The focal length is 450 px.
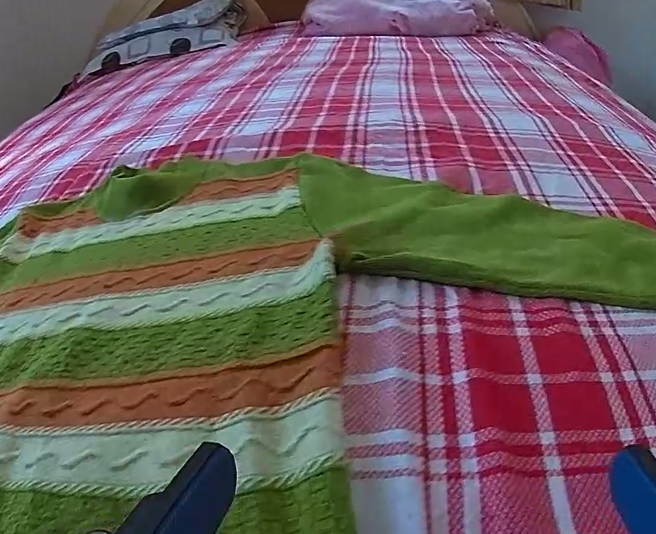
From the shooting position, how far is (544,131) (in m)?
0.499

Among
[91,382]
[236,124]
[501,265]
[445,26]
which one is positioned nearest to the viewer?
[91,382]

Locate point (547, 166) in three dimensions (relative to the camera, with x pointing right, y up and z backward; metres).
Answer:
(0.223, 0.110, -0.422)

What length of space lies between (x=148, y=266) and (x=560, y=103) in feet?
2.036

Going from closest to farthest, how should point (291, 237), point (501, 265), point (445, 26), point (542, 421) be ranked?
point (542, 421) → point (501, 265) → point (291, 237) → point (445, 26)

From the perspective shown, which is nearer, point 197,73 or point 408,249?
point 408,249

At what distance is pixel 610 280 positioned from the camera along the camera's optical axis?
0.260 m

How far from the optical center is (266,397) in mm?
211

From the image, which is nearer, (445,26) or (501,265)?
(501,265)

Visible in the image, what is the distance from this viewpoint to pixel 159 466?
18.5 cm

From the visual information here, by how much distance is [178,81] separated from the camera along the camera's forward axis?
3.111ft

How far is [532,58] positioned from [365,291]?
952 millimetres

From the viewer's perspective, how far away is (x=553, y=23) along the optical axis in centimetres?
151.3

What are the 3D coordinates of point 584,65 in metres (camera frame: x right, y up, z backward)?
(0.880, 0.769, -1.334)

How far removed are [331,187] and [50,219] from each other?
0.324 meters

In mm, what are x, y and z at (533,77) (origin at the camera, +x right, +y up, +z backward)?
(368, 372, -742)

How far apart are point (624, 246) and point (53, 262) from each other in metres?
0.482

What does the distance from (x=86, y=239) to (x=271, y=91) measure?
45.3 cm

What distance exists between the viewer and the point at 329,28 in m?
1.267

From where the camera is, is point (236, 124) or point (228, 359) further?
point (236, 124)

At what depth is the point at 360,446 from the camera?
18.7 centimetres

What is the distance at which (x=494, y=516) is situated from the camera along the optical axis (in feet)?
0.499

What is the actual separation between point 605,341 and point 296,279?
0.191 m
